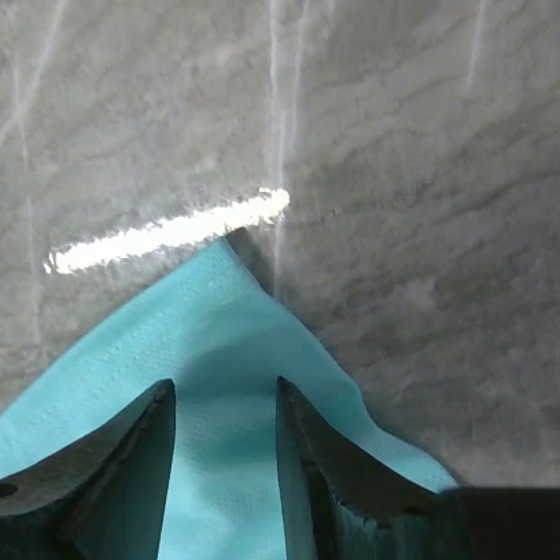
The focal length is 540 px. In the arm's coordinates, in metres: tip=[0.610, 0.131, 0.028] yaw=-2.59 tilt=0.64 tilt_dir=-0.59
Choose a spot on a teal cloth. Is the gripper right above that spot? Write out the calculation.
Teal cloth: at (206, 330)
Going straight down, the gripper lands at: (228, 387)
Offset right in the picture ≈ -0.006 m
Offset up in the picture ≈ 0.018 m
Picture right, in the arm's axes = (cos(yaw), sin(yaw)) = (cos(-2.59), sin(-2.59)) = (-0.852, -0.524)
Picture up, in the arm's axes = (-sin(yaw), cos(yaw)) = (0.524, -0.852)
Move = offset right × picture right + offset up × picture up = -0.006 × (-0.852, -0.524) + 0.018 × (0.524, -0.852) = (0.015, -0.012) m
Goal = tip + move = (0.610, 0.131) + (0.015, -0.012) = (0.625, 0.119) m
Distance to move = √(0.015² + (-0.012)²) = 0.019 m
Lined up (within 0.02 m)? 0.019 < 0.02, so yes
